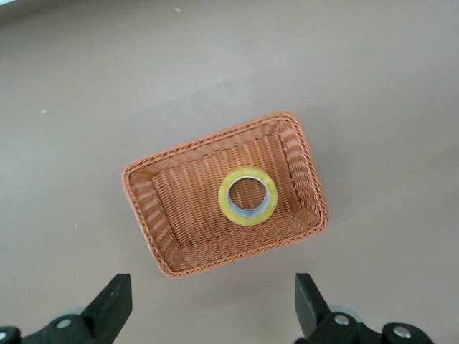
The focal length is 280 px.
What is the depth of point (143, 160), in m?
0.494
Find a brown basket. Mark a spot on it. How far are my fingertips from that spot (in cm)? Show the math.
Where the fingertips would meet: pixel (214, 280), depth ≈ 16.4 cm
Brown basket: pixel (173, 184), depth ≈ 56.5 cm
Forward = object depth - fingertip depth = 56.5 - 16.4 = 40.1 cm
Right of the fingertips ≈ -10.8 cm
Down from the fingertips ≈ -4.3 cm
Distance = sqrt(forward^2 + right^2 + down^2) = sqrt(40.1^2 + (-10.8)^2 + (-4.3)^2) = 41.8 cm
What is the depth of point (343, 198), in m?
0.571
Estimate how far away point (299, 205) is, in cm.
56.9
